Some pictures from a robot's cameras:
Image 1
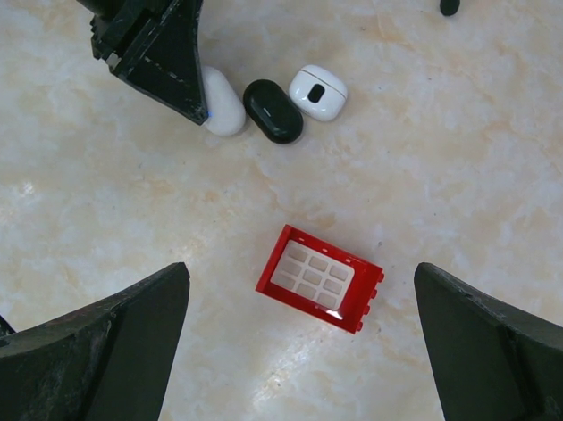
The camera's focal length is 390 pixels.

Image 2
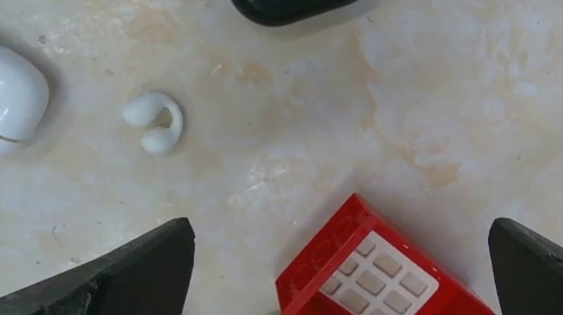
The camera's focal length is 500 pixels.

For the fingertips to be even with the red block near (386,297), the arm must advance 4 cm.
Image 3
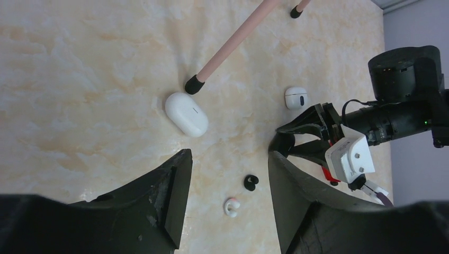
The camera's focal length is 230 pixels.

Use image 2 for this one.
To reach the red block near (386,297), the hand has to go right.
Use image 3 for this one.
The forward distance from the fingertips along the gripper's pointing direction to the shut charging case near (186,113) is 12 cm.
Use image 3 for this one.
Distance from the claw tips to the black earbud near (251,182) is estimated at 24 cm.
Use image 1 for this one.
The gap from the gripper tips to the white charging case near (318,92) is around 25 cm.
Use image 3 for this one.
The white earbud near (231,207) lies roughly 22 cm from the fingertips.
